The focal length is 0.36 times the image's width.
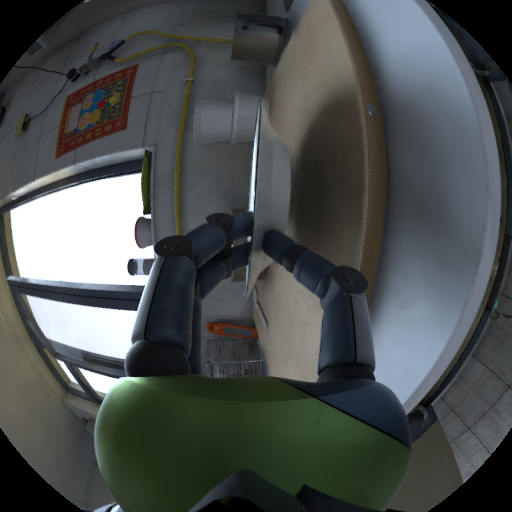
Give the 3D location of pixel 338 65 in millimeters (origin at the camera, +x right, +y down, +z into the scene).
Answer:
(75, -174, 92)

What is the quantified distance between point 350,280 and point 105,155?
0.752m

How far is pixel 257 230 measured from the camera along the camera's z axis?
0.101m

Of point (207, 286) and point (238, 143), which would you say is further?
point (238, 143)

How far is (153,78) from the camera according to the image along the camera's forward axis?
369 millimetres

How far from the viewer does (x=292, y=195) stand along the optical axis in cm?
24.7

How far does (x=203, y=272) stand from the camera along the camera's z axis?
97 millimetres

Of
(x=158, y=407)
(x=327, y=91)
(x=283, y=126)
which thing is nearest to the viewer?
(x=158, y=407)

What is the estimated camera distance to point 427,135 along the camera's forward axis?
62 millimetres

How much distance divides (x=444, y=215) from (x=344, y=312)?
0.282ft

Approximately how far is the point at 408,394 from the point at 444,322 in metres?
0.061

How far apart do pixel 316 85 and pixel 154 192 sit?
525 mm

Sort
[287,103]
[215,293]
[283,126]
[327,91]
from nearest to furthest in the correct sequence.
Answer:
[327,91], [287,103], [283,126], [215,293]

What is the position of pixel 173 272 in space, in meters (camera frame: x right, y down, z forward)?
(-0.029, 0.006, 0.060)

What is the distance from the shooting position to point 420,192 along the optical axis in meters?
0.081

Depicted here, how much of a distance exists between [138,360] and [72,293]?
82.2 centimetres

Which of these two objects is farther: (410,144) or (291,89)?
(291,89)

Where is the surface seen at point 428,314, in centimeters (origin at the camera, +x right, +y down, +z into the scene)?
(10.7, 3.6, 7.6)

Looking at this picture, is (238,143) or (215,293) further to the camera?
(215,293)

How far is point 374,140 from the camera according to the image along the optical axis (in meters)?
0.098

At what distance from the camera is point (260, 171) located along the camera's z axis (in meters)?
0.089

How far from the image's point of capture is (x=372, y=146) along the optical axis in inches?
3.89

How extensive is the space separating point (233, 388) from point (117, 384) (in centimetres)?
2.8
